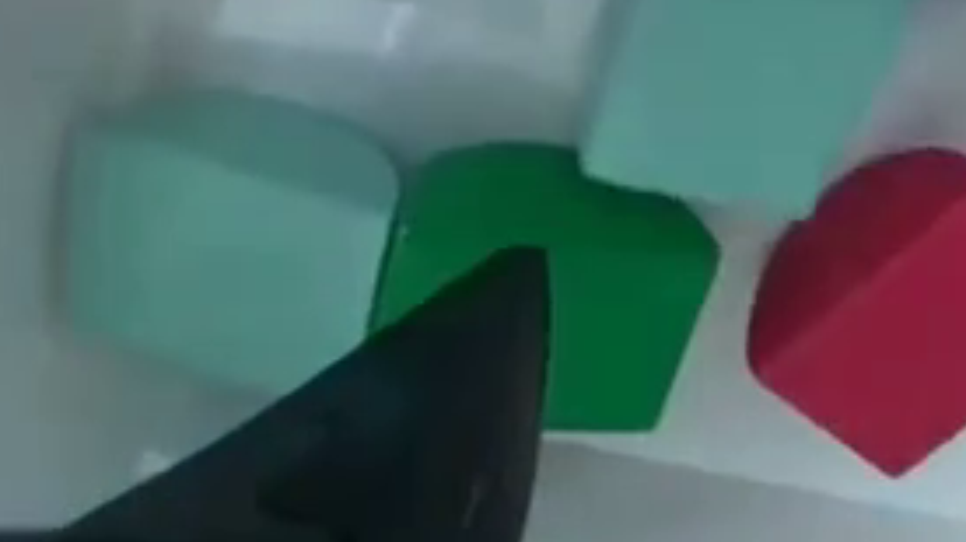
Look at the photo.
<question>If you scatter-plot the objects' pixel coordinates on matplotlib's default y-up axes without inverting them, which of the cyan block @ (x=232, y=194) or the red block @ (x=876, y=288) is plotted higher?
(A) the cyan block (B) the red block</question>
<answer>(B) the red block</answer>
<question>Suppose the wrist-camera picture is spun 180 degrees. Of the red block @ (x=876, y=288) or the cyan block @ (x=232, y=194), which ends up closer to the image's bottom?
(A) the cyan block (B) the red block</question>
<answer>(A) the cyan block</answer>
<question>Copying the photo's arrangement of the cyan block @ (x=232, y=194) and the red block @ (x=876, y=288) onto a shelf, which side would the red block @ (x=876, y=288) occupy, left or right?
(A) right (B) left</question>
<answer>(A) right</answer>
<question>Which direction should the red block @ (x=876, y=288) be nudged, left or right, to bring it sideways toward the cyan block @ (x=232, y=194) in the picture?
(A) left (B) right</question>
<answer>(A) left</answer>
